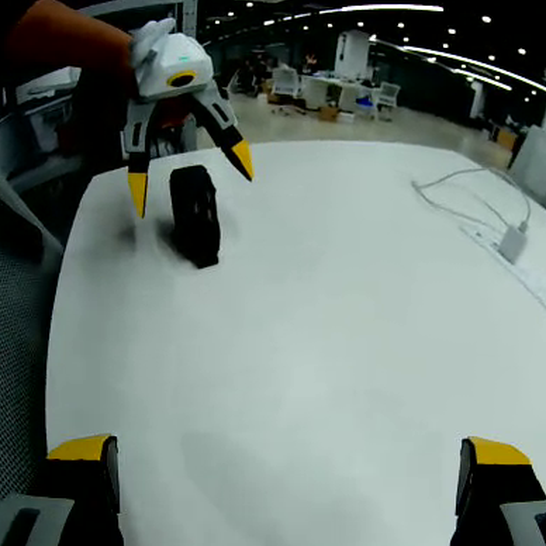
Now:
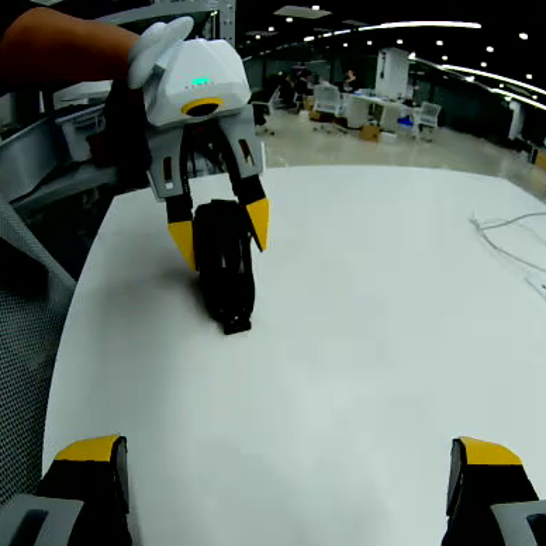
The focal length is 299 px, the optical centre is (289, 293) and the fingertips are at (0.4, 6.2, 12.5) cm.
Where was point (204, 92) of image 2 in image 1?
[185, 66]
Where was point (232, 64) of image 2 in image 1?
[200, 48]
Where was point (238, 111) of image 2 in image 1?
[206, 86]
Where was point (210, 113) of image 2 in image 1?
[187, 84]
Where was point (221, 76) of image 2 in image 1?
[196, 55]
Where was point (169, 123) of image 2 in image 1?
[155, 94]
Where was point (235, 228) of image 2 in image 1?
[203, 183]
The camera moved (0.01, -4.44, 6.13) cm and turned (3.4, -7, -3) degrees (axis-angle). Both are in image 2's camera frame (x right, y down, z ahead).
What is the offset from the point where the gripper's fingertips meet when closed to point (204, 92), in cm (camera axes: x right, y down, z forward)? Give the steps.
Match in image 1: (185, 66)
Lens distortion: too large to triangulate
Depth by eye ~ 15.8 cm
Right of the camera ~ -5.6 cm
Down from the camera ~ -13.2 cm
Offset = (right, down, depth) - fingertips = (-5.6, -13.2, 15.8) - (0.4, 6.2, 12.5) = (-6.0, -19.4, 3.3) cm
Between the fingers? no
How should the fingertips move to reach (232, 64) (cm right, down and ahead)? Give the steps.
Match in image 1: (200, 48)
Lens distortion: too large to triangulate
Depth by eye ~ 16.5 cm
Right of the camera ~ -4.1 cm
Down from the camera ~ -16.5 cm
Offset = (right, down, depth) - fingertips = (-4.1, -16.5, 16.5) - (0.4, 6.2, 12.5) = (-4.5, -22.7, 4.0) cm
Between the fingers? no
